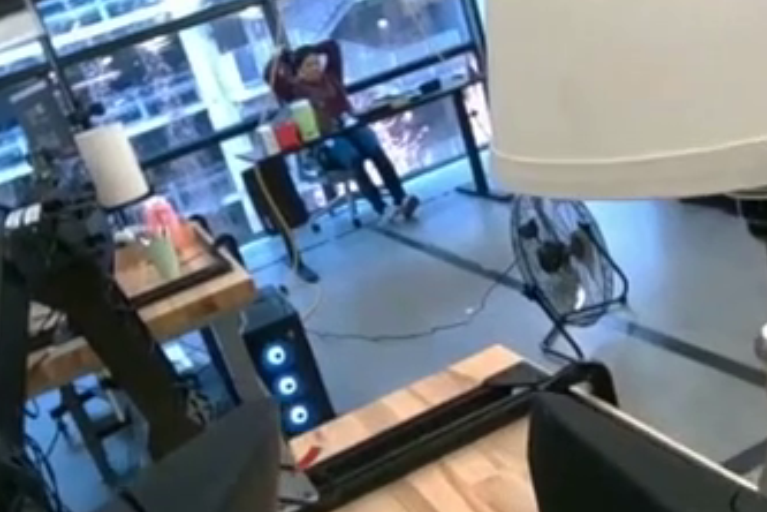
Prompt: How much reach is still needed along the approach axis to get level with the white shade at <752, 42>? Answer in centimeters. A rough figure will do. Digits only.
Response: 14

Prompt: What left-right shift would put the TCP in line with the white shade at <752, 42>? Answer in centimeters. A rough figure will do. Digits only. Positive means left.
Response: -11

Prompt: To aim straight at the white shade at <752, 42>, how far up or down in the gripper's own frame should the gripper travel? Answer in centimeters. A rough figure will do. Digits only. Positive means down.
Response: -5

